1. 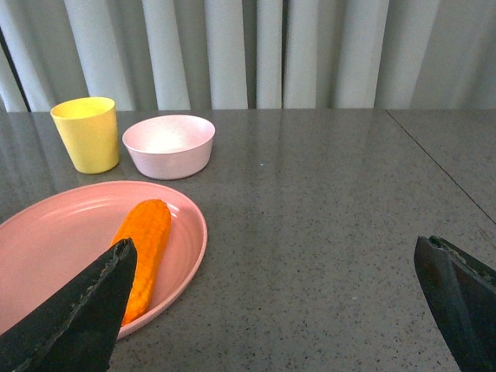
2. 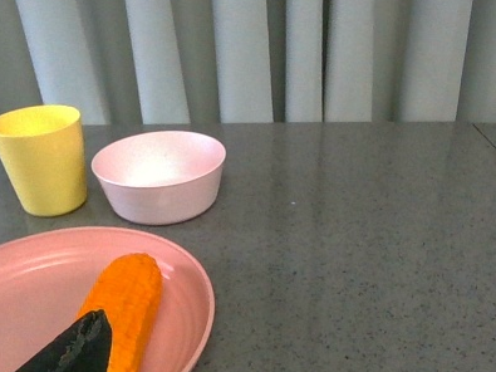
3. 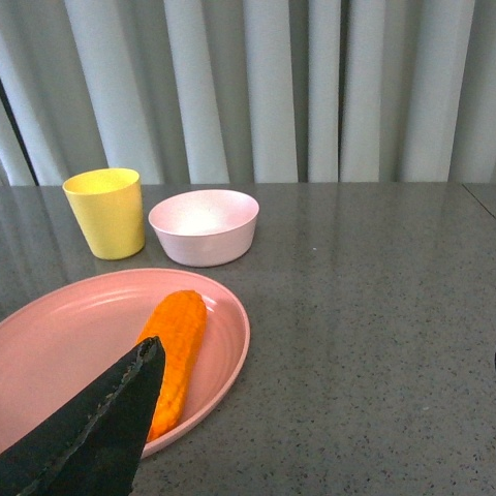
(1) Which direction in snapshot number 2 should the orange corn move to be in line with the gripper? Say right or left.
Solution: right
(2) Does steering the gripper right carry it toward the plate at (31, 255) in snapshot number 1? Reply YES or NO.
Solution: NO
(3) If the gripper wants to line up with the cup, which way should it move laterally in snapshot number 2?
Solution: left
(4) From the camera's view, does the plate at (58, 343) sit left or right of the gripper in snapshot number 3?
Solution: left
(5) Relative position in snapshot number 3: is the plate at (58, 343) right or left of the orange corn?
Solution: left
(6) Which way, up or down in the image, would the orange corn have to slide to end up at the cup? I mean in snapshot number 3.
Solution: up
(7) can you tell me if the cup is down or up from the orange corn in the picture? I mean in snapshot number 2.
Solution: up
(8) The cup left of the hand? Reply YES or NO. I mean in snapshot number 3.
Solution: YES
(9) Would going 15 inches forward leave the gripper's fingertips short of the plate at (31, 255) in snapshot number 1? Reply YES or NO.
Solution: NO
